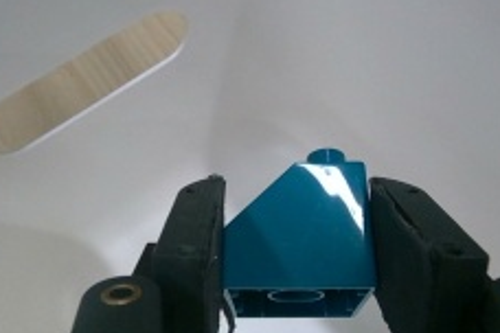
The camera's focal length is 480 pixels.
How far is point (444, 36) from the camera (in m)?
0.135
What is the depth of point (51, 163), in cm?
18.3
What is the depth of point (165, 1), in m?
0.160
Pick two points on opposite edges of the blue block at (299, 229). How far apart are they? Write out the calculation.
Real span ~ 3.4 cm
Edge pixels: (299, 165), (299, 316)
Span in pixels = 316 - 165 = 151 px
